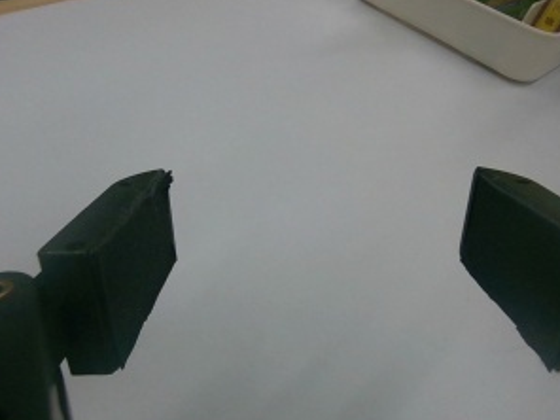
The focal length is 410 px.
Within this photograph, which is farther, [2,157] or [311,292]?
[2,157]

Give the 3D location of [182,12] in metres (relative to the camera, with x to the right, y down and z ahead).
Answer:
(-0.093, -0.190, 0.398)

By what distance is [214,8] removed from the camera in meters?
0.408

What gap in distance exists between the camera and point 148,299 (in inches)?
3.55

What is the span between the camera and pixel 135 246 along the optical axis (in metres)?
0.085

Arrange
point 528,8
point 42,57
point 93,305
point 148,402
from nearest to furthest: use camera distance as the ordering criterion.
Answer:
1. point 93,305
2. point 148,402
3. point 42,57
4. point 528,8

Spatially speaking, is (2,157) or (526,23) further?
(526,23)

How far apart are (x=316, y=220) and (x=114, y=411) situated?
0.138 m

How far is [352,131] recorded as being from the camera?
299 millimetres

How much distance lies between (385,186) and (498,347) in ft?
0.374

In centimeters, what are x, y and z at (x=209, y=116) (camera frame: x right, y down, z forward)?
(-5.0, -6.7, 29.6)

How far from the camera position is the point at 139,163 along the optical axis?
0.851ft

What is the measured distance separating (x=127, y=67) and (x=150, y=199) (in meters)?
0.276

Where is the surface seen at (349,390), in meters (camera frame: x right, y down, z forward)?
(0.030, 0.079, 0.178)

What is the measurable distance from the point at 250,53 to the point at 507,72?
22.9 cm

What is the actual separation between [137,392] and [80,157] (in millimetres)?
153

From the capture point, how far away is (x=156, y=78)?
0.321 meters

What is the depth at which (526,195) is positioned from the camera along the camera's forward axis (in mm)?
85

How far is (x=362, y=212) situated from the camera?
0.247 metres

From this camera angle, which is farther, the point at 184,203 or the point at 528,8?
the point at 528,8

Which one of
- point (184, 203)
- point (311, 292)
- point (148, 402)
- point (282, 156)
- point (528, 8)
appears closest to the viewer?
point (148, 402)

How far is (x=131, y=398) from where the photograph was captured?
16.9 centimetres

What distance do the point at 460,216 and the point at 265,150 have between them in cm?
13.2
